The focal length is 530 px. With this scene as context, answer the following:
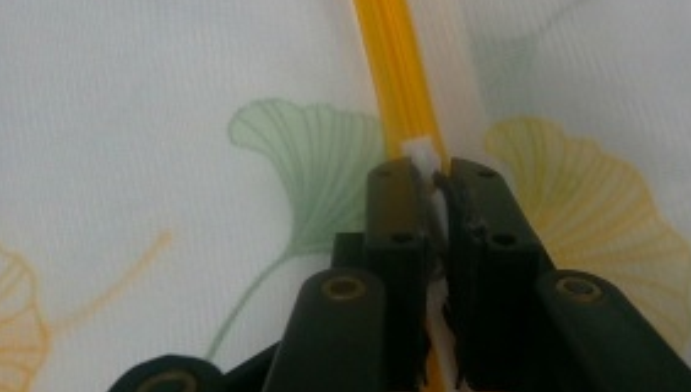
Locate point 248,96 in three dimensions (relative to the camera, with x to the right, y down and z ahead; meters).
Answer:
(-0.020, -0.021, 0.114)

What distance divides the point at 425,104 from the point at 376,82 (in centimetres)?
1.1

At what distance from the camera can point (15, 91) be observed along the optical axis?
118 millimetres

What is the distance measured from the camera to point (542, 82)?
122 millimetres

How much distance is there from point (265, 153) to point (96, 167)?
41 mm

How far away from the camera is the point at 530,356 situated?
74mm

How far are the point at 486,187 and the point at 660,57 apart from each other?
0.220ft

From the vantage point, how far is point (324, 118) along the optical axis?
102 mm

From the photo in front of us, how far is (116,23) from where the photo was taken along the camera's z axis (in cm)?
12.1

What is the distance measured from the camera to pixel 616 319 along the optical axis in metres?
0.063

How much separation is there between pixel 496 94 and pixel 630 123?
0.111ft

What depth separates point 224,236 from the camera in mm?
116

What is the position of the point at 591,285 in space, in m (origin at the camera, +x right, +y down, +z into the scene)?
(0.033, 0.012, 0.069)

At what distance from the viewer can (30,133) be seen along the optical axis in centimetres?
11.7

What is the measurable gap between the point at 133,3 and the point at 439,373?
0.103 metres

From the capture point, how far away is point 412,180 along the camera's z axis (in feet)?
0.308

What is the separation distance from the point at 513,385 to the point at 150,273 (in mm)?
76

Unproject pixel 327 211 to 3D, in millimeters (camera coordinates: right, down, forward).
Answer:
(-3, 3, 100)
